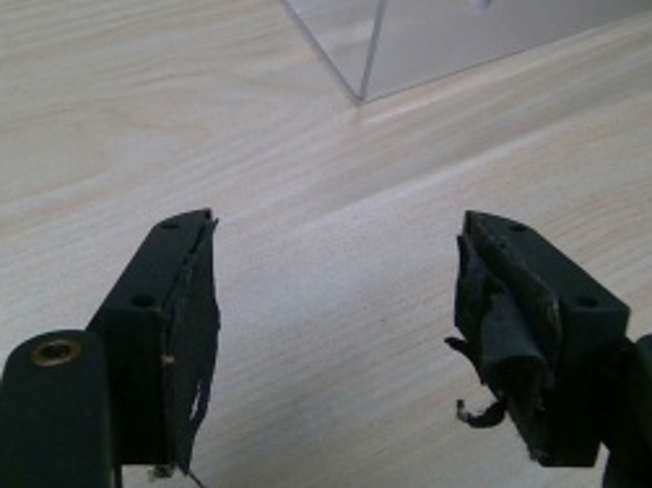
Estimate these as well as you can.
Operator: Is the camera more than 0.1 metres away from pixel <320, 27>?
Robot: Yes
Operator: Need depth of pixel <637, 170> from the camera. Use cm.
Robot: 19.0
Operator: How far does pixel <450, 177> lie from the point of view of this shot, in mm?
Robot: 180
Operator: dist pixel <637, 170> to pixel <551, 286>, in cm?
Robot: 13.5
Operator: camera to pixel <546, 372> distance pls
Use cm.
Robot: 7.7
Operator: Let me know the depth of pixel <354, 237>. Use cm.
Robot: 16.6
